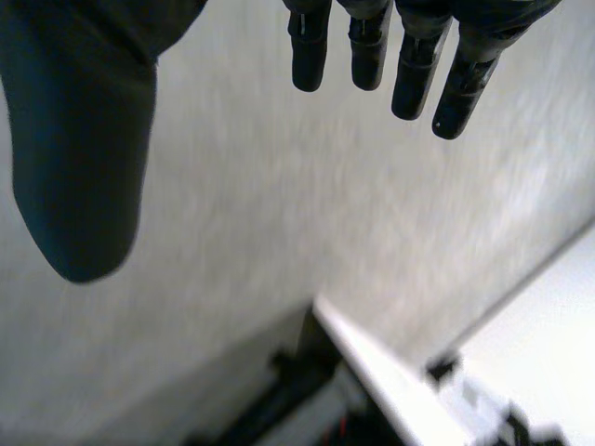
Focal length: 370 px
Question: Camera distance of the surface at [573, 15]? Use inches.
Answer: 39.5 in

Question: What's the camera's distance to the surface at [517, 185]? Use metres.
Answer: 1.367 m

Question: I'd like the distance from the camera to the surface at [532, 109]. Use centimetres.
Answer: 115.1 cm

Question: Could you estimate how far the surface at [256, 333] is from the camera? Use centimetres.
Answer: 120.8 cm

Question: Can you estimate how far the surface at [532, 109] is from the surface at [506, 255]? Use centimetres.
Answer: 75.0 cm

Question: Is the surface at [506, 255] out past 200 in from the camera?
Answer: no

